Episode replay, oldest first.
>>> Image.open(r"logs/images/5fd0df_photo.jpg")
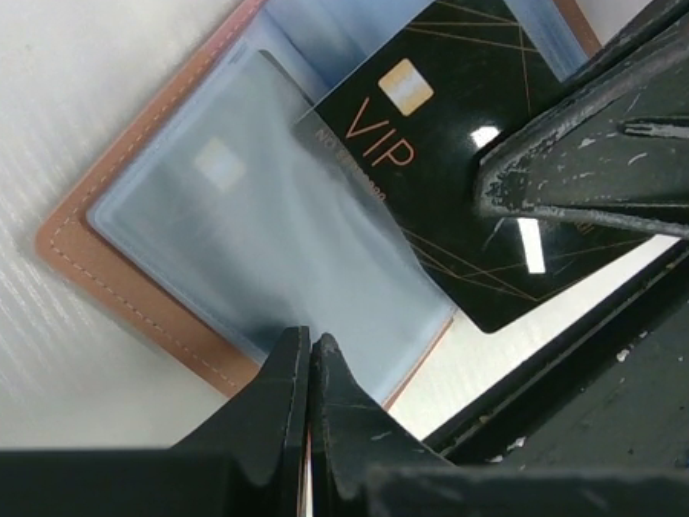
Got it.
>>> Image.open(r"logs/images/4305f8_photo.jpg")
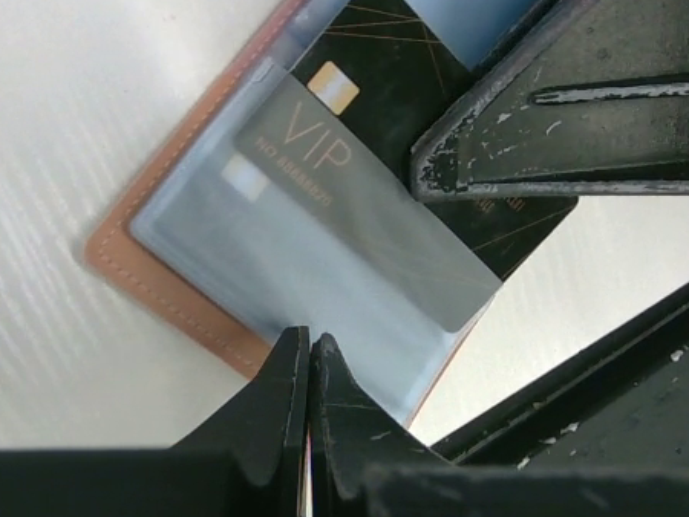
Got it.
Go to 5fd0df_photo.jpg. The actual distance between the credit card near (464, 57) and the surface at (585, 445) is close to 15.0 cm.
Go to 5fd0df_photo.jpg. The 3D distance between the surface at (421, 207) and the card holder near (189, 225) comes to 5.8 cm.
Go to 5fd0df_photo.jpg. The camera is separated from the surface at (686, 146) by 13.8 cm.
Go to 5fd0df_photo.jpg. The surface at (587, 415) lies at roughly 21.7 cm from the camera.
